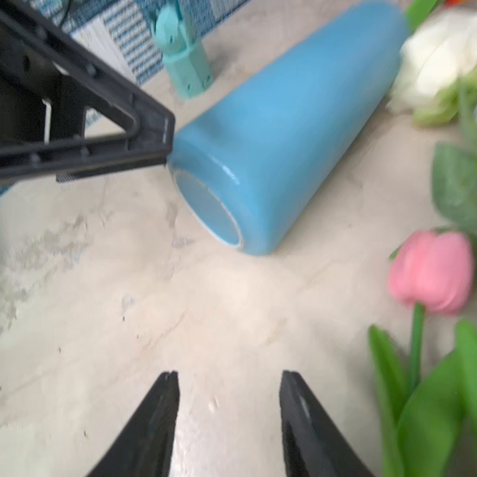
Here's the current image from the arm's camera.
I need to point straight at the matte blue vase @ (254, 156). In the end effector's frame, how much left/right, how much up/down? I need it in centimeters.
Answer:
1.5 centimeters to the right, then 5.6 centimeters up
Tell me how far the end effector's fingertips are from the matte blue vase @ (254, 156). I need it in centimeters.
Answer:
11.6 centimeters
